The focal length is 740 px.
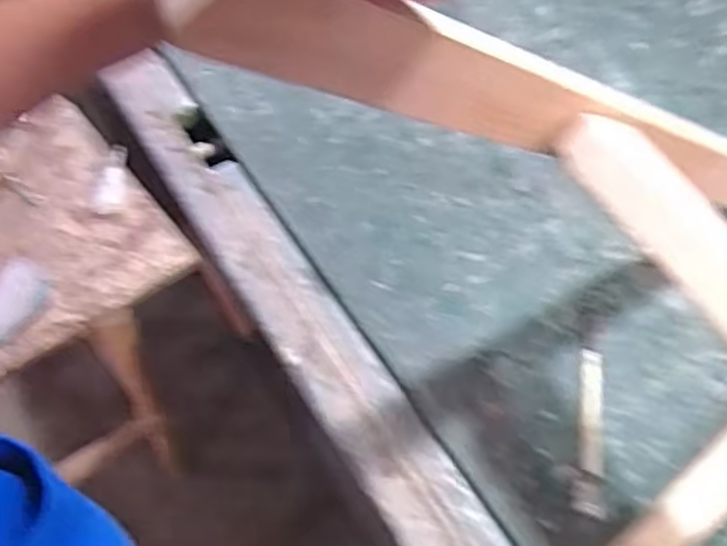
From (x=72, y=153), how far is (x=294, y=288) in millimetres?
340

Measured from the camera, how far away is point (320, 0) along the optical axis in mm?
381

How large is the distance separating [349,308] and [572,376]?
0.728ft

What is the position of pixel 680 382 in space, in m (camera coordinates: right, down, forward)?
(0.299, 0.103, 0.701)

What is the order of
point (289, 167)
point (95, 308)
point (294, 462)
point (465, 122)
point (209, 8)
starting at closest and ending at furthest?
1. point (209, 8)
2. point (465, 122)
3. point (95, 308)
4. point (289, 167)
5. point (294, 462)

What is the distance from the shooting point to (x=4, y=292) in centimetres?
76.6

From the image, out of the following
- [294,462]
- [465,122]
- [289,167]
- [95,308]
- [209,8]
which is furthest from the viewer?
[294,462]

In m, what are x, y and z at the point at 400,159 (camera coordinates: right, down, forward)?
(0.043, -0.129, 0.849)

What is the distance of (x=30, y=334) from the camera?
74.4 centimetres

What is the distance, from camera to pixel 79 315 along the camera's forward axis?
0.751 metres

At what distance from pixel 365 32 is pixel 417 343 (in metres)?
0.368

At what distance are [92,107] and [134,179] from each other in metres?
0.115

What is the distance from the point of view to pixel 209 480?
4.258 feet

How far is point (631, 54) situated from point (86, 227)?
711 millimetres

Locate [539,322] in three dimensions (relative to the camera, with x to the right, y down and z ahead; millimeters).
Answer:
(173, 49, 731)

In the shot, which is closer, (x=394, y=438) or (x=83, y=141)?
(x=394, y=438)

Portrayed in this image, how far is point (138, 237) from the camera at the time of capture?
812 millimetres

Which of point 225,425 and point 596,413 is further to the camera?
point 225,425

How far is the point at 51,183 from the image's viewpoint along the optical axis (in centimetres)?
84.9

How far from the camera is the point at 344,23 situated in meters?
0.395

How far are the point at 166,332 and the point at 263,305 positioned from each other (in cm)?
80.1

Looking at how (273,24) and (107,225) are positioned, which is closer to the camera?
(273,24)

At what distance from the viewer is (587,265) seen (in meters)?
0.773
